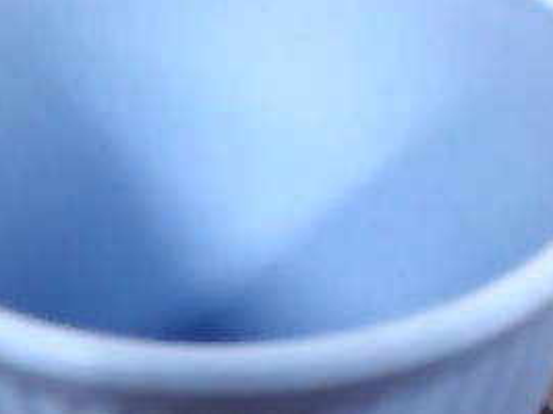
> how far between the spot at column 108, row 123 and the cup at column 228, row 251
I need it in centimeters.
Roughly 2.8 centimeters.
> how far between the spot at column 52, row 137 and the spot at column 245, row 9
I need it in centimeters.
Roughly 2.9 centimeters.
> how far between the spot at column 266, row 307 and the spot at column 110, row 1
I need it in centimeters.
Roughly 5.2 centimeters.
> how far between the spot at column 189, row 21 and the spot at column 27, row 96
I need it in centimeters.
Roughly 2.3 centimeters.
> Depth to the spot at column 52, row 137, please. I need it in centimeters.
Estimated at 11.6 centimeters.
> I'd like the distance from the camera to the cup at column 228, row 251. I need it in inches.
It's roughly 5.4 inches from the lens.
